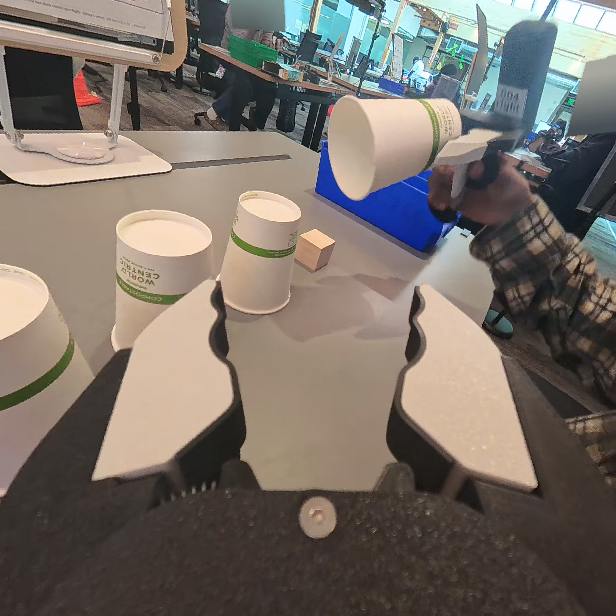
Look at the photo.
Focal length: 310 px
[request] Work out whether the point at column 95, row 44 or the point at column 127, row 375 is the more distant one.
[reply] The point at column 95, row 44.
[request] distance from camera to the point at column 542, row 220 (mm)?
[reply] About 357 millimetres.
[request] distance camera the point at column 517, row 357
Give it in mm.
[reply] About 1702 millimetres.
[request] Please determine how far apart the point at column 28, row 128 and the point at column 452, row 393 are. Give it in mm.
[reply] About 1498 millimetres.
